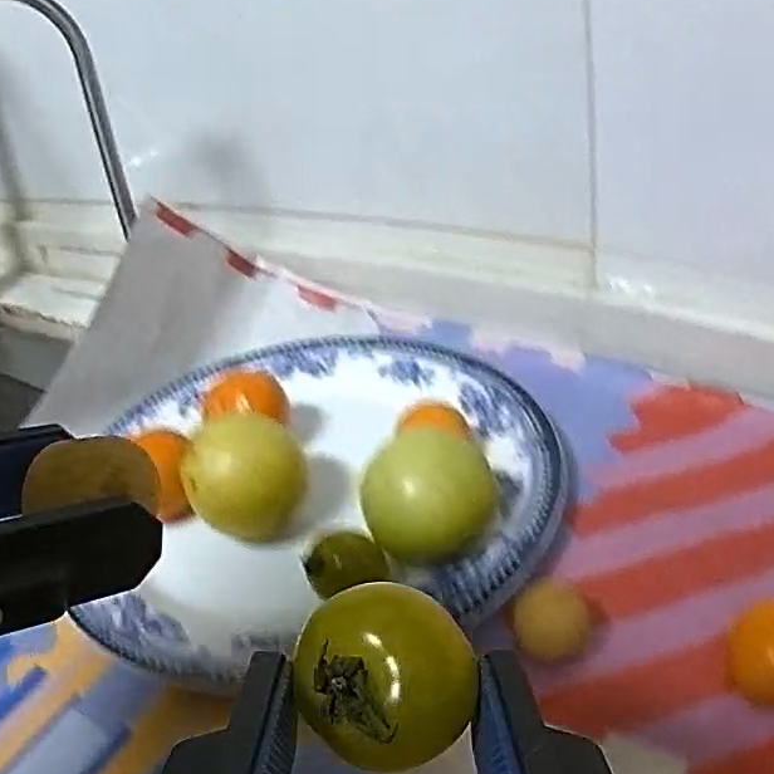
Is the green tomato seen at 385,690 a place that the small yellow fruit seen at 552,618 reaches by moving closer to the camera or farther from the camera?
Closer.
To get to the green tomato seen at 385,690, does the plate seen at 528,505 need to travel up or down in the frame?
Down.
Going by the image alone, is the small yellow fruit seen at 552,618 on the right or the left of the green tomato seen at 385,690?
Right.
